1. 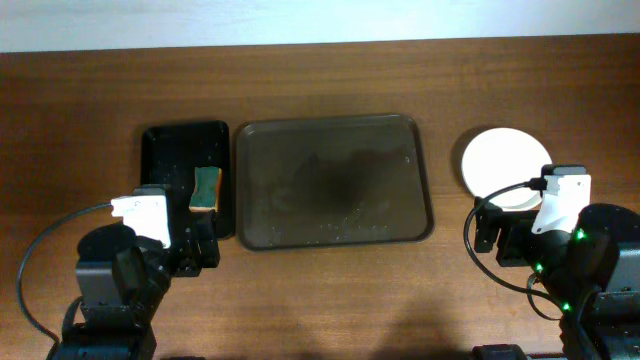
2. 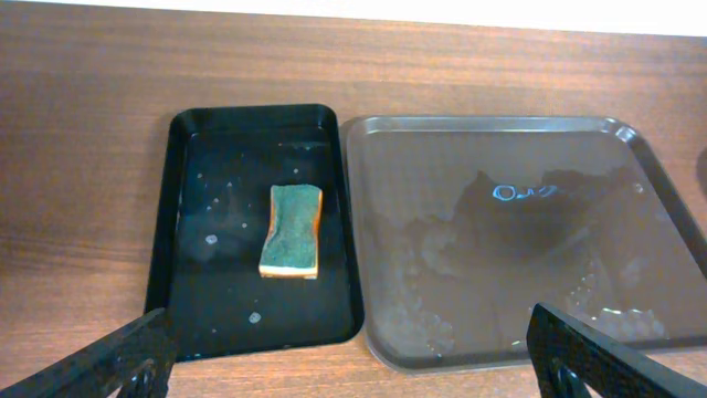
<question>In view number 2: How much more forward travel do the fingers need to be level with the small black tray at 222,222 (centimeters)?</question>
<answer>26.0</answer>
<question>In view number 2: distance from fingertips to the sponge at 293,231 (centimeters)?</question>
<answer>26.5</answer>
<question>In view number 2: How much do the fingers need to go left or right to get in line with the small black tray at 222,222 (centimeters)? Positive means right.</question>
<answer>-14.0</answer>
